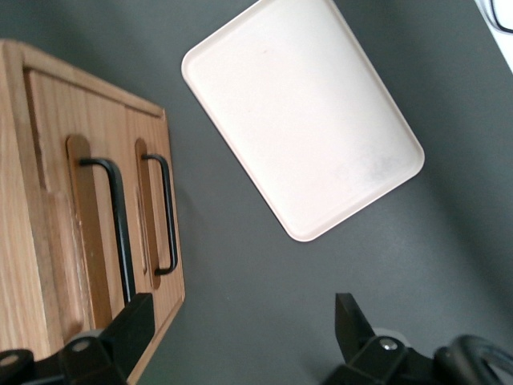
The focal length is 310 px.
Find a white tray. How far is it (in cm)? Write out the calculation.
Location: (284, 79)
Edges: (241, 14), (367, 204)
Size in pixels = sqrt((367 - 241)^2 + (204 - 14)^2) = 228 px
Actual size ≈ 38.2 cm
Depth = focal length * actual size / size in pixels = 310 * 38.2 / 228 = 51.9 cm
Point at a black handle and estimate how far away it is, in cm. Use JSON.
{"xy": [166, 180], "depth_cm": 41.2}
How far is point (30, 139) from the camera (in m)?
0.221
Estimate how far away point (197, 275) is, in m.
0.567
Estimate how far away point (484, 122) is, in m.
0.512
